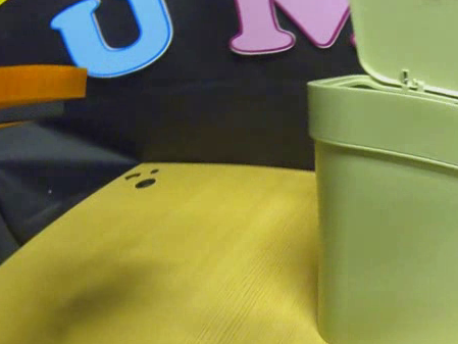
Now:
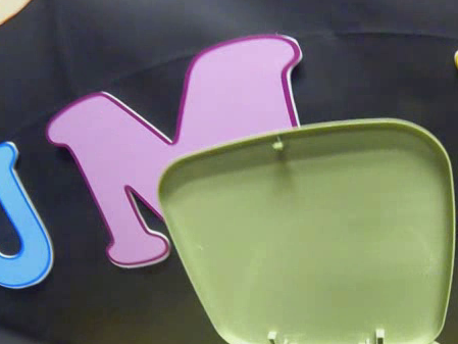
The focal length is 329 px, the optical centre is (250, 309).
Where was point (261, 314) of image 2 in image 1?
[398, 58]
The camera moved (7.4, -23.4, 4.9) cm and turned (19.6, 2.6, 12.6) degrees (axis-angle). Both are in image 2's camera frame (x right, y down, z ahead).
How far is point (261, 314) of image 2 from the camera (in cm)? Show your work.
In image 1: (398, 58)
Lens distortion: too large to triangulate
Depth: about 25.8 cm
